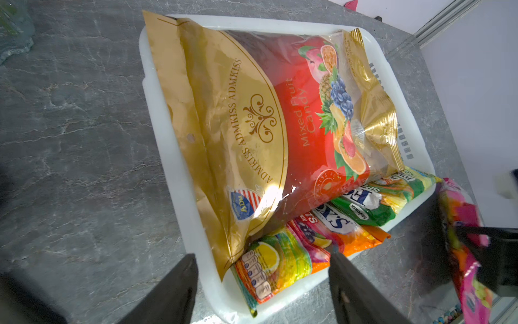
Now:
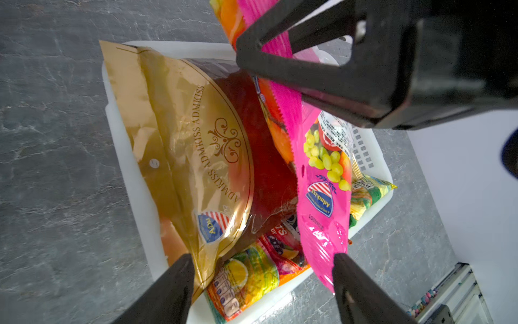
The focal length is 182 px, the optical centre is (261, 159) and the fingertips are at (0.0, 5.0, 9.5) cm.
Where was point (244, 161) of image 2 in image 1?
[278, 141]
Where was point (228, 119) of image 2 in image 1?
[265, 96]
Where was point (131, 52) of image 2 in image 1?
[171, 24]
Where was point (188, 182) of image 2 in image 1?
[222, 159]
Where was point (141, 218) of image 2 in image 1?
[177, 191]
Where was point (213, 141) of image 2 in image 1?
[249, 119]
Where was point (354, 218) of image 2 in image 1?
[393, 211]
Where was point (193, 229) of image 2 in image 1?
[225, 205]
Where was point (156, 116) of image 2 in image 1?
[193, 91]
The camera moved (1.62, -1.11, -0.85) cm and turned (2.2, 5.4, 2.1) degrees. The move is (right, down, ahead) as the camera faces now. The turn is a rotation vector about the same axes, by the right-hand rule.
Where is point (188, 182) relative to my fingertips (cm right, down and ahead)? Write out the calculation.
In image 1: (222, 159)
Lens distortion: small
Without the rotation = (222, 159) rotated by (-2.2, -5.4, -2.1) degrees = (204, 168)
Parallax in x = 204 − 188 = 16 px
Pixels from centre = 204 − 261 = -57 px
Depth = (focal length × move right − pixels from centre × move ahead) ÷ parallax = (182 × 1.62 − (-57) × (-0.85)) ÷ 16 = (294.84 − 48.45) ÷ 16 = 246.39 ÷ 16 = 15.4 cm
Right of the camera = (x − centre x) × depth ÷ focal length = (188 − 261) × 15.4 ÷ 182 = -6.2 cm
Down from the camera = (y − centre y) × depth ÷ focal length = (182 − 159) × 15.4 ÷ 182 = 1.9 cm
Offset = (right, down, depth) − fingertips = (-6.2, 1.9, 15.4) − (0.0, 5.0, 9.5) = (-6.2, -3.1, 5.9) cm
Is that point where the fingertips would close? no
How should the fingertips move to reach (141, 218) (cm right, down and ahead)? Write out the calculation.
In image 1: (177, 191)
Lens distortion: small
Without the rotation = (177, 191) rotated by (-2.2, -5.4, -2.1) degrees = (156, 204)
Parallax in x = 156 − 141 = 15 px
Pixels from centre = 156 − 261 = -105 px
Depth = (focal length × move right − pixels from centre × move ahead) ÷ parallax = (182 × 1.62 − (-105) × (-0.85)) ÷ 15 = (294.84 − 89.25) ÷ 15 = 205.59 ÷ 15 = 13.7 cm
Right of the camera ≈ -9.0 cm
Down from the camera ≈ 4.1 cm
Offset = (right, down, depth) − fingertips = (-9.0, 4.1, 13.7) − (0.0, 5.0, 9.5) = (-9.0, -0.9, 4.2) cm
Is that point where the fingertips would close? no
